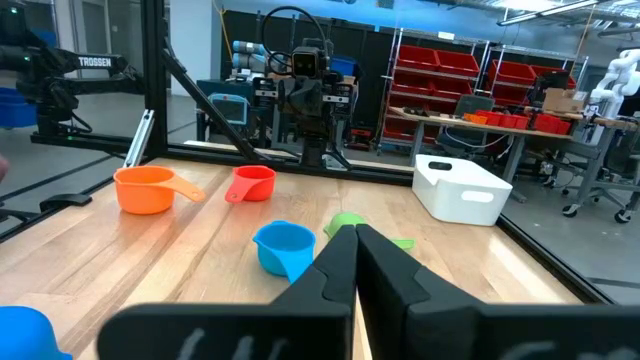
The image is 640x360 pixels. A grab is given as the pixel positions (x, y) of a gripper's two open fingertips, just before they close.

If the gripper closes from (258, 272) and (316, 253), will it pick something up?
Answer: Yes

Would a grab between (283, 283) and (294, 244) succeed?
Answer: No

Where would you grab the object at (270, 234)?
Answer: [[255, 272], [317, 252]]

